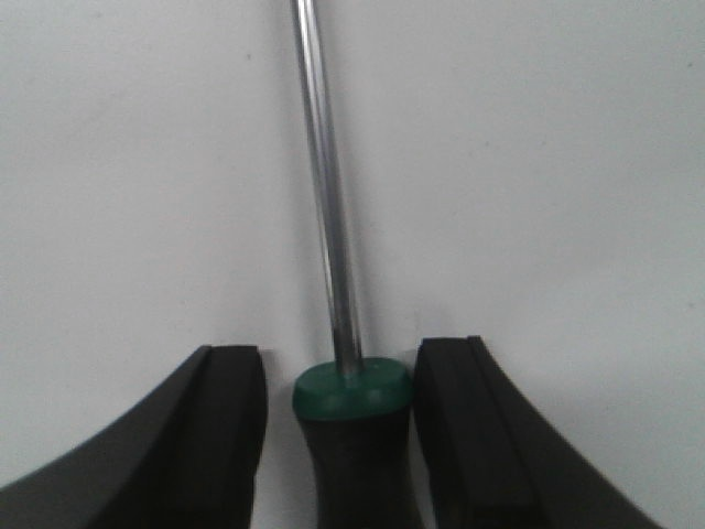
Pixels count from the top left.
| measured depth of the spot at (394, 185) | 13 cm. |
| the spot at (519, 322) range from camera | 13 cm. |
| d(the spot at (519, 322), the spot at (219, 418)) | 8 cm. |
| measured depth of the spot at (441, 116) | 13 cm. |
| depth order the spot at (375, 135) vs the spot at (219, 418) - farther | The spot at (375, 135). |
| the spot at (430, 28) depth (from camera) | 13 cm. |
